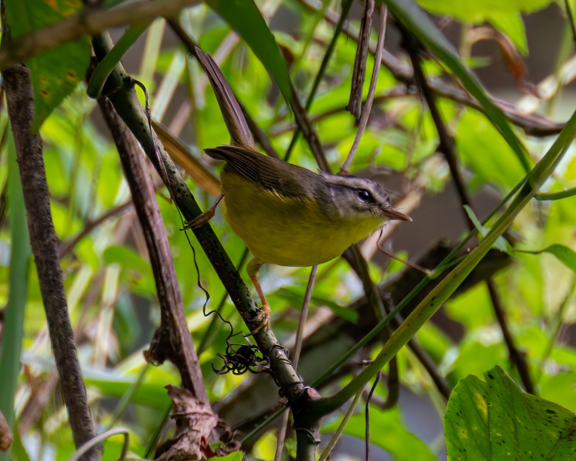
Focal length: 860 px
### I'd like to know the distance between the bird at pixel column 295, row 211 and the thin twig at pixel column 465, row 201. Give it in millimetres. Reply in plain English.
The Euclidean distance from the bird at pixel column 295, row 211 to the thin twig at pixel column 465, row 201 measures 72 millimetres.

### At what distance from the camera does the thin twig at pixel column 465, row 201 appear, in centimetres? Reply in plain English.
From the lens, the thin twig at pixel column 465, row 201 is about 36.2 centimetres away.

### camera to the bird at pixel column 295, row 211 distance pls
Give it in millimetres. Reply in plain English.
Measured from the camera, the bird at pixel column 295, row 211 is 360 millimetres away.

